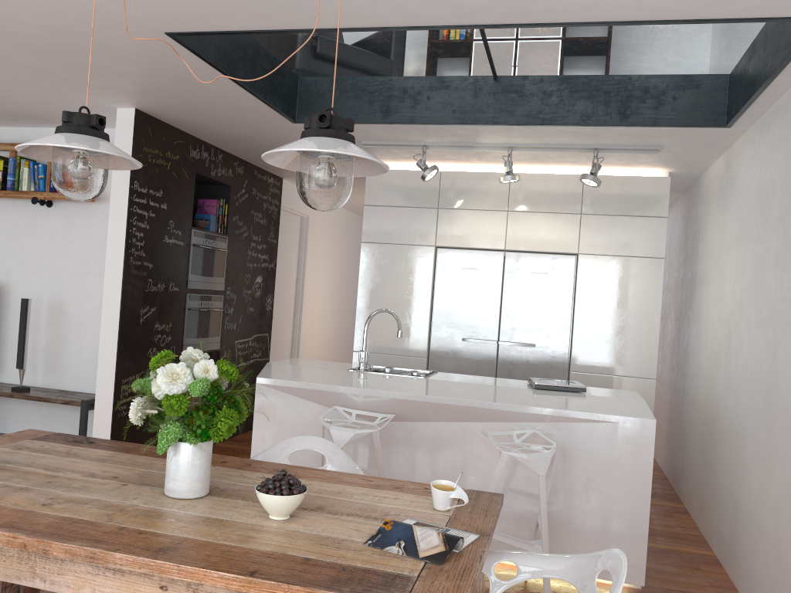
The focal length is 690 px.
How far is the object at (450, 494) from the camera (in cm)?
209.7
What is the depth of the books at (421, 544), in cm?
181.5
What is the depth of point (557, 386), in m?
4.118
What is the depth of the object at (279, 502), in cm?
191.9
